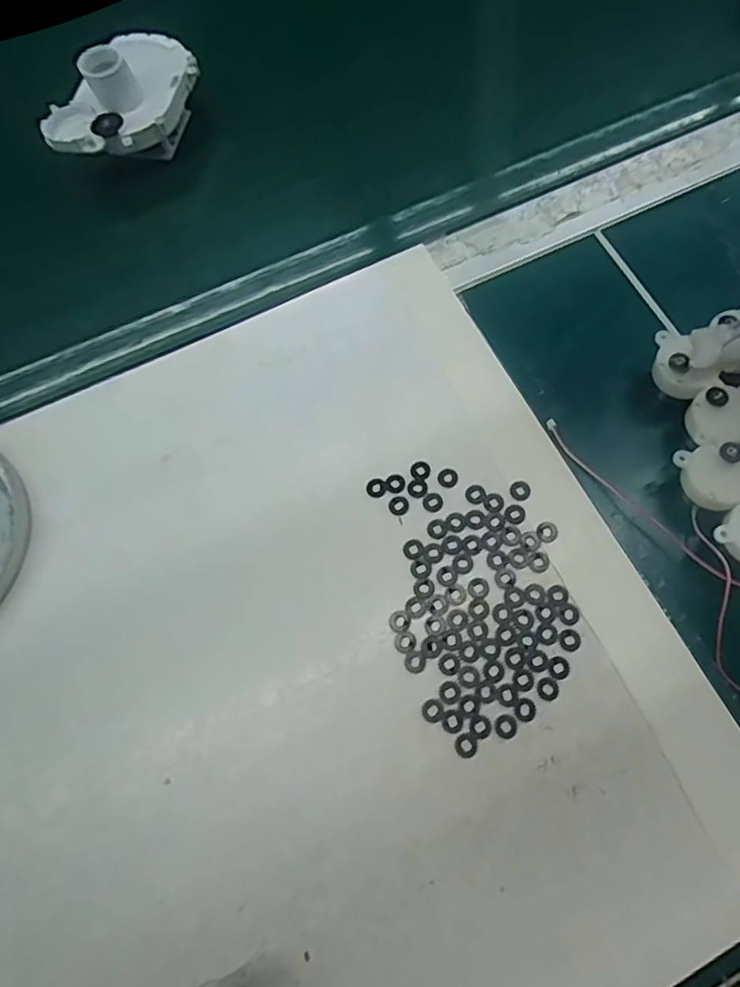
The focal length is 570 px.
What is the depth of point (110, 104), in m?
0.341
